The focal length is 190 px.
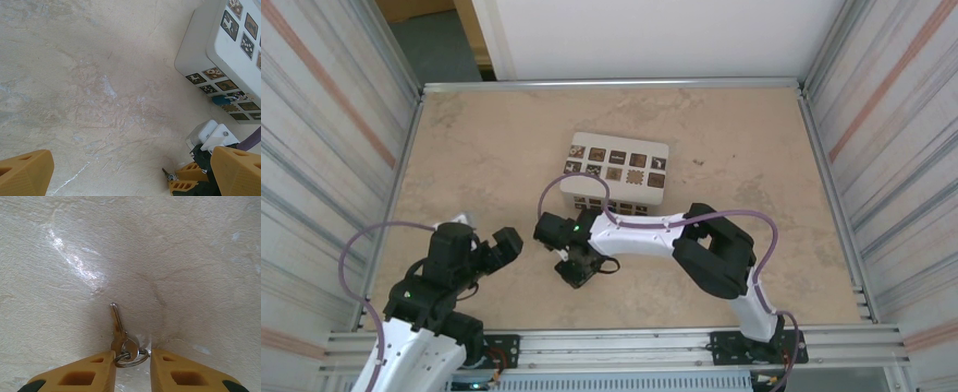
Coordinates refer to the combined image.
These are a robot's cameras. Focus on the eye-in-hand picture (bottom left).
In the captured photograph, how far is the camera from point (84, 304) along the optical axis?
0.290 feet

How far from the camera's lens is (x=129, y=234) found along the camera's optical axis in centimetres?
7.5

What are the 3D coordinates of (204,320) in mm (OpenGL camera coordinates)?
(32, -12, -84)

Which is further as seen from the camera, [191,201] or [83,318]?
[83,318]

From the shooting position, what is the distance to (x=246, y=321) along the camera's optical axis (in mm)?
82

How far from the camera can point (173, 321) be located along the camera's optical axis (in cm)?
8.6

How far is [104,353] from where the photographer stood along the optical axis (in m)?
0.087

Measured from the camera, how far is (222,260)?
0.074 metres

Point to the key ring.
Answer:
[131, 358]

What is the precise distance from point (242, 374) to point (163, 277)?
61 millimetres

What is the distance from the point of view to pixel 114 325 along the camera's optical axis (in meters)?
0.090

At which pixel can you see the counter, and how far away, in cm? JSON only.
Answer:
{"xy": [197, 245], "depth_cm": 7.3}

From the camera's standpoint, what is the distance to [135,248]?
0.076 m

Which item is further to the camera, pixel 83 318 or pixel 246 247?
pixel 83 318

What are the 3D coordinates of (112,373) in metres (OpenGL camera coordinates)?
(-0.008, -0.033, -0.082)

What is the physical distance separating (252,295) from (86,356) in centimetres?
8.1

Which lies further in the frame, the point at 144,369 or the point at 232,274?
the point at 144,369

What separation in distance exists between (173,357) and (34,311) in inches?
2.66

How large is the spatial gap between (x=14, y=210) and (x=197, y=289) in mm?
81
